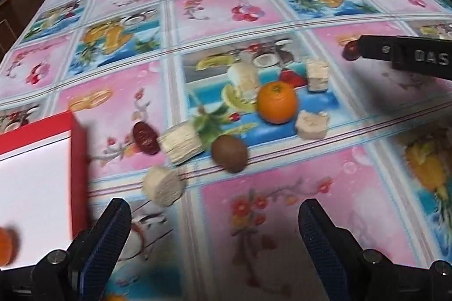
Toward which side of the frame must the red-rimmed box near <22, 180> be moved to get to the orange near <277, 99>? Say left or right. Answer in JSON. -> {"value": "right"}
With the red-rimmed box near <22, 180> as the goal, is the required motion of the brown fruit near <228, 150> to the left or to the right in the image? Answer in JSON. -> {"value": "left"}
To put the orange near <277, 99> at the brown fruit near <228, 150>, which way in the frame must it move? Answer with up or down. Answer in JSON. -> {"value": "down"}
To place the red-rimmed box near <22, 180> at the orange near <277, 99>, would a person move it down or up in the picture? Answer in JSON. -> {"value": "up"}
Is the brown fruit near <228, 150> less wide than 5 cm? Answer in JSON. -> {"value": true}
